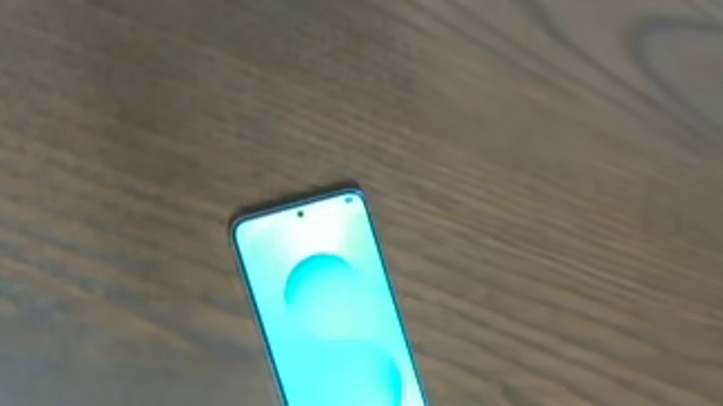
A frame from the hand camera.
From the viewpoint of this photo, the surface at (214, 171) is 35.1 cm away.
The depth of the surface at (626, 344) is 42.4 cm.
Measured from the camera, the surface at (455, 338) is 38.3 cm away.
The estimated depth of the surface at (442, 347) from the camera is 37.9 cm.
